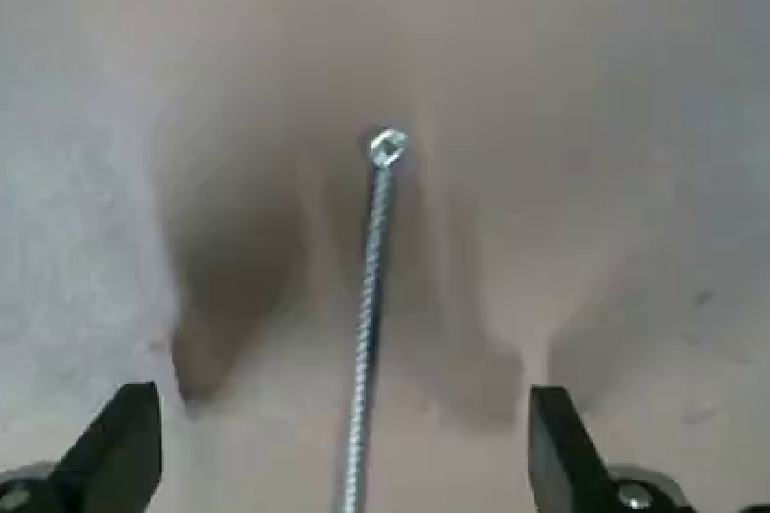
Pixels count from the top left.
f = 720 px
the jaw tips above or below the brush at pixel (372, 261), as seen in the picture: Below.
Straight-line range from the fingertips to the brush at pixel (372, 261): 1.3 inches.
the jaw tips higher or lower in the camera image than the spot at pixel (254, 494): Higher.
